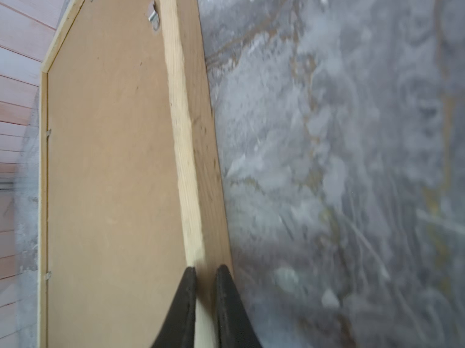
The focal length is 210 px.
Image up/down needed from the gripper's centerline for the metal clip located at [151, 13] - up
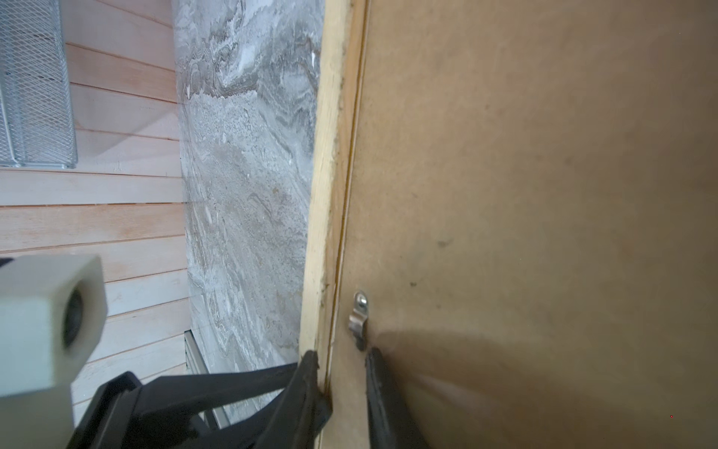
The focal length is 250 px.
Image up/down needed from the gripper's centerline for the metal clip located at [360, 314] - up
